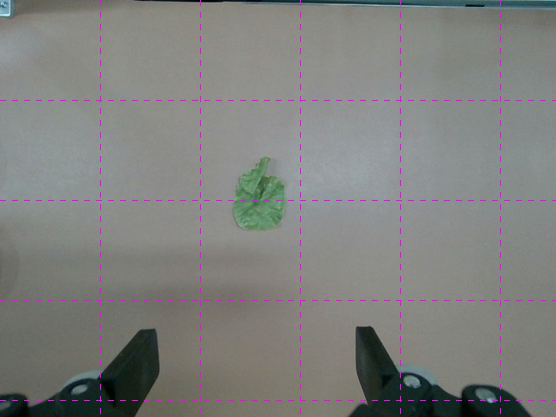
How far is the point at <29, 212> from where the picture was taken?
65.6 cm

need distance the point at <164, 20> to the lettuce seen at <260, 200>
38.9 cm

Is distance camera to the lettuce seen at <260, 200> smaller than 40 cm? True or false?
False

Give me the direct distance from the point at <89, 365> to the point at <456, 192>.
80.1 cm

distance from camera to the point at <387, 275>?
65.1 cm

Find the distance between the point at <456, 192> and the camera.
64.2 cm

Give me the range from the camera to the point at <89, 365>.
66.8 cm

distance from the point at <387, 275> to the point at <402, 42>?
44.7 cm

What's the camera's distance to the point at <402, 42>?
63.1 cm

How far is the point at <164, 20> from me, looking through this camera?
63.7 cm

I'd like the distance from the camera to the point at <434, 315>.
65.2 cm

